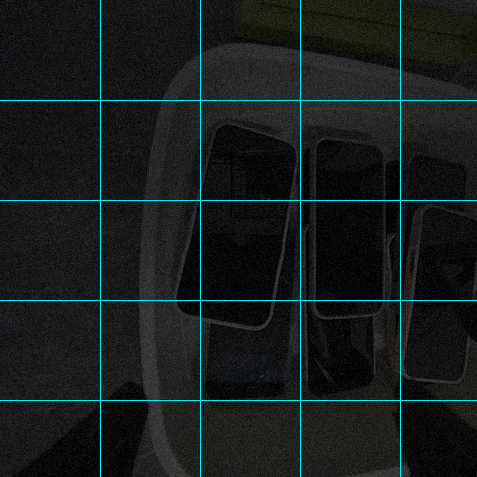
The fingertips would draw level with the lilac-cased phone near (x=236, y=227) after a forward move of 13.0 centimeters.
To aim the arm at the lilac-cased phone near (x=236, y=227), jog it 2.5 centimeters to the left and 0.2 centimeters up.
